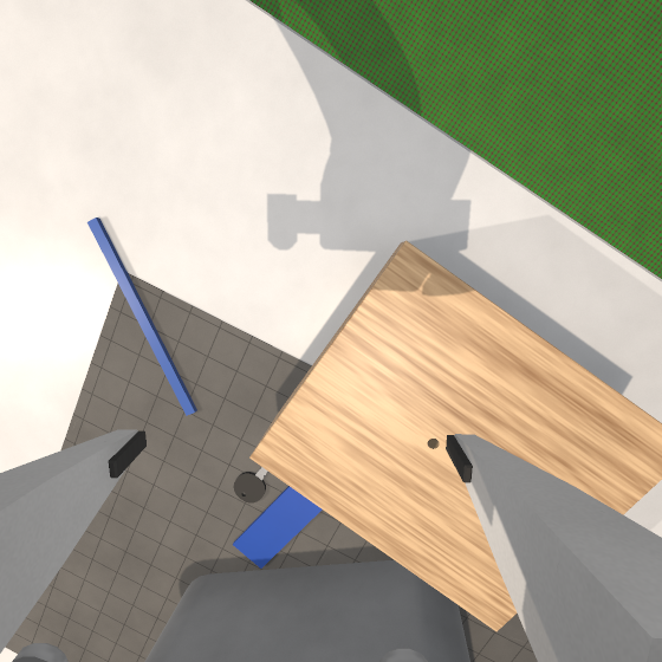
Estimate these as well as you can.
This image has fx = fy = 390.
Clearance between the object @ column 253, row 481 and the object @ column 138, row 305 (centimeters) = 7
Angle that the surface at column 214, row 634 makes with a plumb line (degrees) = 0
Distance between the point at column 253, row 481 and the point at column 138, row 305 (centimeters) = 17
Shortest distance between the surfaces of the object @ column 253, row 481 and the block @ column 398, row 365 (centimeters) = 4
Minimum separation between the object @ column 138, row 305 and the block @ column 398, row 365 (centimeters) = 7
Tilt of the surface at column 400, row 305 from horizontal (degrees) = 0
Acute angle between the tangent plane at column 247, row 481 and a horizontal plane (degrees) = 1
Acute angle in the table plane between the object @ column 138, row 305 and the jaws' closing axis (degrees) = 65
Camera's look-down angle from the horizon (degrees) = 76
